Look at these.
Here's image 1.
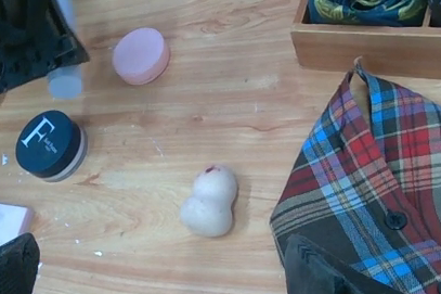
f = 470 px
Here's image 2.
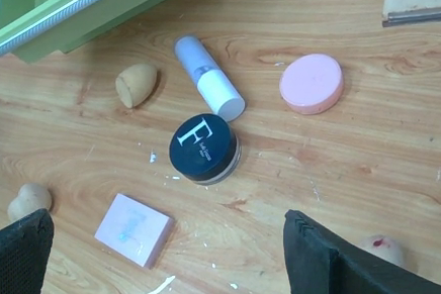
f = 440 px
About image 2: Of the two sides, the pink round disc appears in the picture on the right.
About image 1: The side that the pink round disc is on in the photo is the left.
